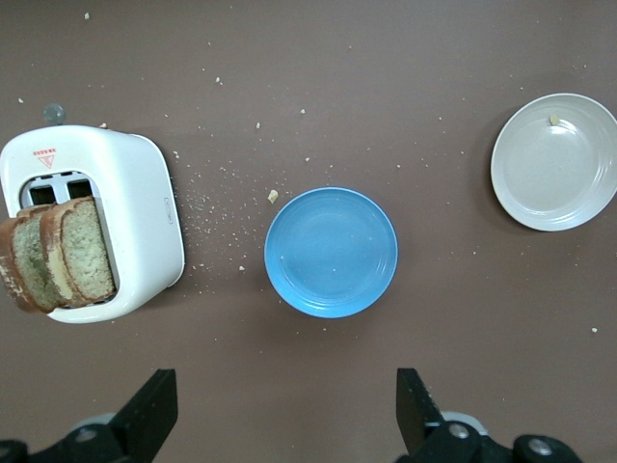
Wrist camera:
Operator: If the image were mistakenly rotated 180 degrees, which side of centre would the toaster land on, right or left?
Robot: Right
Operator: Would a small pan to the right move the toaster closer to the edge of the picture?
Robot: Yes
